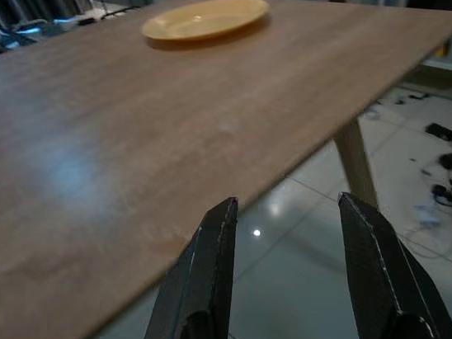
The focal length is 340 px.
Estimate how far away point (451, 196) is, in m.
1.10
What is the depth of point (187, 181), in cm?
22.0
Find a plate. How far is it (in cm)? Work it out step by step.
Position in the image: (204, 19)
Endpoints: (142, 33), (269, 8)
Apparent size = sqrt((269 - 142)**2 + (33 - 8)**2) = 129 px
Real size ~ 19.0 cm
Depth = focal length * real size / apparent size = 340 * 19.0 / 129 = 50.1 cm
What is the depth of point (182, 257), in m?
0.08
